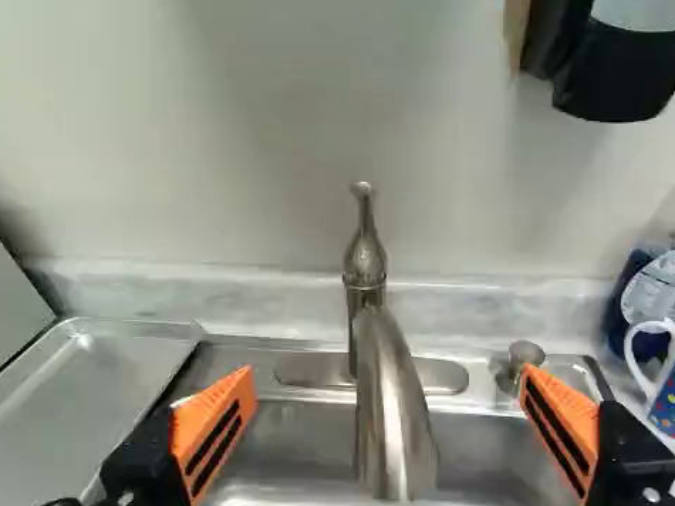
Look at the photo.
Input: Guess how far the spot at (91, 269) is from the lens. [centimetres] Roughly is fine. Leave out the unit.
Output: 56
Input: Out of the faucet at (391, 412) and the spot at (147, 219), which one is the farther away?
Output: spot at (147, 219)
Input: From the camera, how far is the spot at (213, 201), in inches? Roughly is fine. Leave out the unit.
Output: 19
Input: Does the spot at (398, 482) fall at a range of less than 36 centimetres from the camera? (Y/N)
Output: Y.
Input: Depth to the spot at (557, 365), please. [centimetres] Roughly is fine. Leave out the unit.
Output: 42
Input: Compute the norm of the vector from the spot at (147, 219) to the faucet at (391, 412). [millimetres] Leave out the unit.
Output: 458
